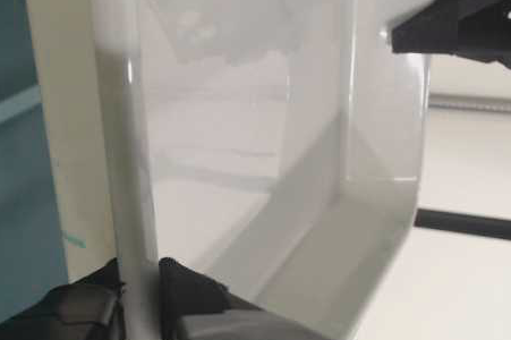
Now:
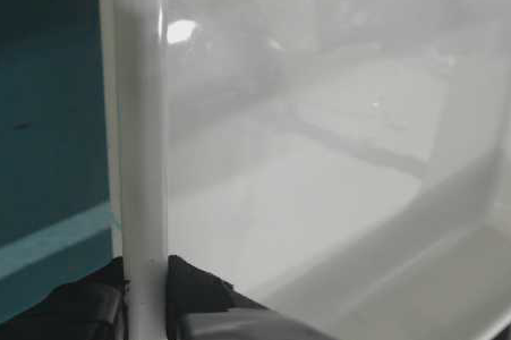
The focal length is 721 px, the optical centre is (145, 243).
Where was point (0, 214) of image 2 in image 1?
out of view
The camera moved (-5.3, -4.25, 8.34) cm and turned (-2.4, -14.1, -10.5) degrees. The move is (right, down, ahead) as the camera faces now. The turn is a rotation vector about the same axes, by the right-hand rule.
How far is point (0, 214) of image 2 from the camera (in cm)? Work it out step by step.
In image 1: out of view, so can't triangulate
Depth ≈ 23.5 cm
